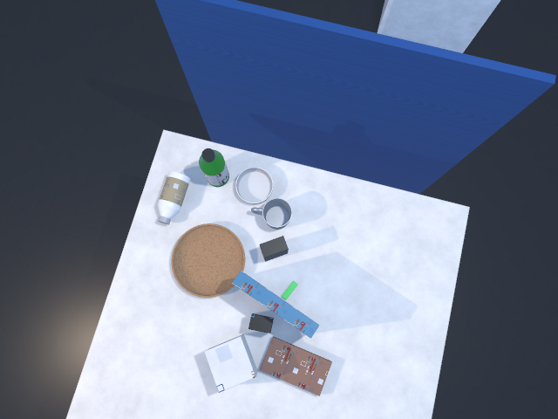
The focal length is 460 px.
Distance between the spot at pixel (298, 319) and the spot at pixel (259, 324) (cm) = 11.9
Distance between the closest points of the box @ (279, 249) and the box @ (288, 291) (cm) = 7.0
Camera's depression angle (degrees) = 78
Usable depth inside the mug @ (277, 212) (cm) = 6.3
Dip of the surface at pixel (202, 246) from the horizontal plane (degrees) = 0
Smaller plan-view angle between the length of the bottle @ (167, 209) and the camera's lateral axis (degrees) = 74
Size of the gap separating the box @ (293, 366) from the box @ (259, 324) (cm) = 1.1
